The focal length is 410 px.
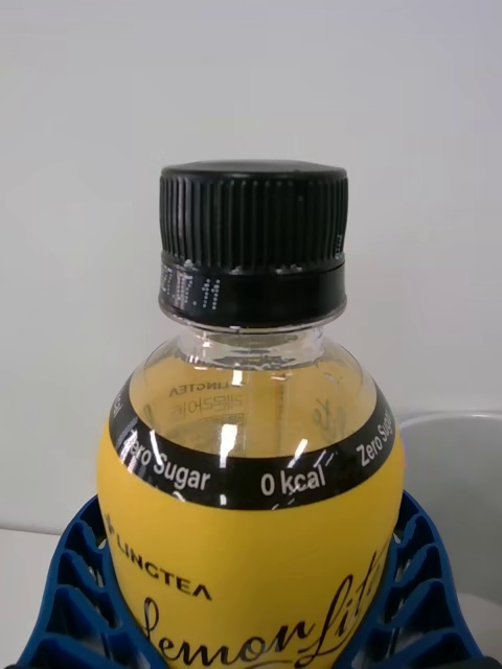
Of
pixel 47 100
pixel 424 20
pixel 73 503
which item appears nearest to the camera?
pixel 424 20

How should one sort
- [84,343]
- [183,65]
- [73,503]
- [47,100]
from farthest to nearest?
[73,503] > [84,343] > [47,100] > [183,65]

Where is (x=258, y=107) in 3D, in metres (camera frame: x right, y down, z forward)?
(0.008, -0.159, 0.280)

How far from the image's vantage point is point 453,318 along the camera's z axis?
0.30m

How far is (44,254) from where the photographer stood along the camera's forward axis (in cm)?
39.8

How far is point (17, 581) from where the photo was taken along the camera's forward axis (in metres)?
0.58

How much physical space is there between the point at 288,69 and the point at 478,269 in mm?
185

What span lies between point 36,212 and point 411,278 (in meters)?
0.33

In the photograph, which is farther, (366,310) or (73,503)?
(73,503)

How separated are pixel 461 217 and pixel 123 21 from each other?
0.27 m

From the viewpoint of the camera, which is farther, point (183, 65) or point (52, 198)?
point (52, 198)

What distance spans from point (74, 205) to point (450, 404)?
1.202 ft

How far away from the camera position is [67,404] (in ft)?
1.63

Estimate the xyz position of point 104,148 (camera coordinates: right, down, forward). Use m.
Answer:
(-0.116, -0.154, 0.332)

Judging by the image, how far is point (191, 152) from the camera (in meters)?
0.31

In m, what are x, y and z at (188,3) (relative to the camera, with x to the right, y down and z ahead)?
(-0.039, -0.222, 0.270)

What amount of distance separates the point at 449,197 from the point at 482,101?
2.18 inches

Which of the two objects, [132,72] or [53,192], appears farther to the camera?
[53,192]

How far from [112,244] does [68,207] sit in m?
0.05

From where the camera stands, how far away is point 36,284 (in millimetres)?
418

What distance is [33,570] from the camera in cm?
58.9

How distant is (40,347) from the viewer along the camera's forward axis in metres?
0.46

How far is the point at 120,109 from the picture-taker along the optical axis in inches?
12.35
